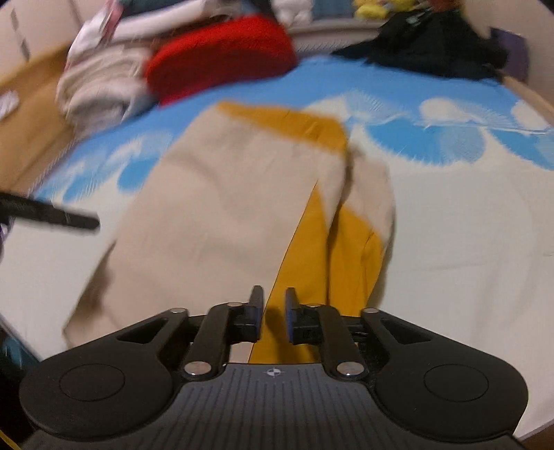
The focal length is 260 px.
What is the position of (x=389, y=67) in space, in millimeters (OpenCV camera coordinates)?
(398, -580, 702)

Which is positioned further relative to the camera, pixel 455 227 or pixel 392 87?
pixel 392 87

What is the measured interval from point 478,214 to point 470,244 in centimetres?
5.8

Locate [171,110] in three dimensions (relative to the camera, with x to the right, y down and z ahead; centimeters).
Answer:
(-37.8, -45.2, 82.3)

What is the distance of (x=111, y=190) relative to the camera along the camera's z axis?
52.5 cm

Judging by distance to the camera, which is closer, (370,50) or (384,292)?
(384,292)

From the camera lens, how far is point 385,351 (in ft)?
0.206

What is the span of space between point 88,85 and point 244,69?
77.1 cm

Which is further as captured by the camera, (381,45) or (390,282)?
(381,45)

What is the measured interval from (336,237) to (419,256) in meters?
0.118

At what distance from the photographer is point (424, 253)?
254 mm

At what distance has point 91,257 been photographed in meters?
0.347

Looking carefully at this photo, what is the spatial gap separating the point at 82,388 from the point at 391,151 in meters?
0.454

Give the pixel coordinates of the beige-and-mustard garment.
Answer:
[222, 214]

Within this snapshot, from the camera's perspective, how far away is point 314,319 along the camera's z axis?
95 millimetres

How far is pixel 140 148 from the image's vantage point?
65.4 centimetres

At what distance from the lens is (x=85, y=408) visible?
0.111 feet

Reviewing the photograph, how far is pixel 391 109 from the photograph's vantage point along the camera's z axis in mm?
483
